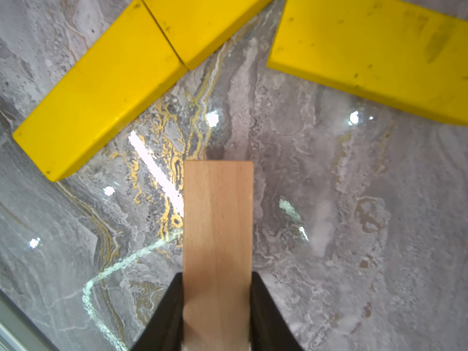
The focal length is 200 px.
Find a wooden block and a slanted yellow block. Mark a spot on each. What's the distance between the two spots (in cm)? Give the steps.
Wooden block: pixel (217, 182), depth: about 8.3 cm
Slanted yellow block: pixel (131, 66), depth: about 8.6 cm
Offset in the image plane: about 6.0 cm
Depth offset = 8.6 - 8.3 = 0.3 cm
Distance = sqrt(offset in the image plane^2 + depth offset^2) = sqrt(6.0^2 + 0.3^2) = 6.0 cm
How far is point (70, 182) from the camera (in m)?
0.121
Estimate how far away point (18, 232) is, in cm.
13.6
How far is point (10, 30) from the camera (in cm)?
10.1
